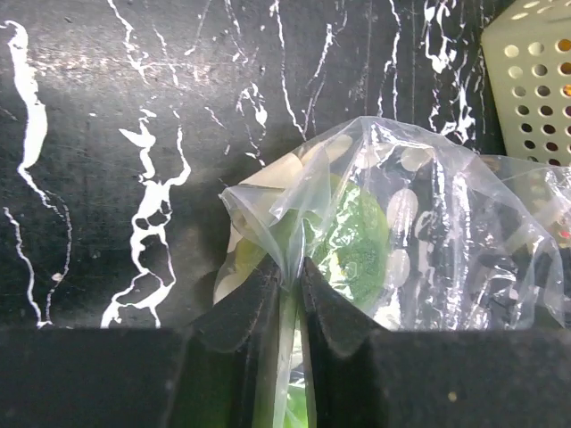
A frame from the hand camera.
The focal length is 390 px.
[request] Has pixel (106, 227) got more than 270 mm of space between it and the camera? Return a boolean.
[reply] false
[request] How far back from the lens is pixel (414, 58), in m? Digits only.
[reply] 0.231
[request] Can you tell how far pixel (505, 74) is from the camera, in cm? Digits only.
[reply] 26.0
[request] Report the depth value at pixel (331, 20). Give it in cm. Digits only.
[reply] 19.5
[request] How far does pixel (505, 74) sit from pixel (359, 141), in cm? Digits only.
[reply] 15.2
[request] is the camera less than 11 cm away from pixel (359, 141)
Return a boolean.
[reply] false
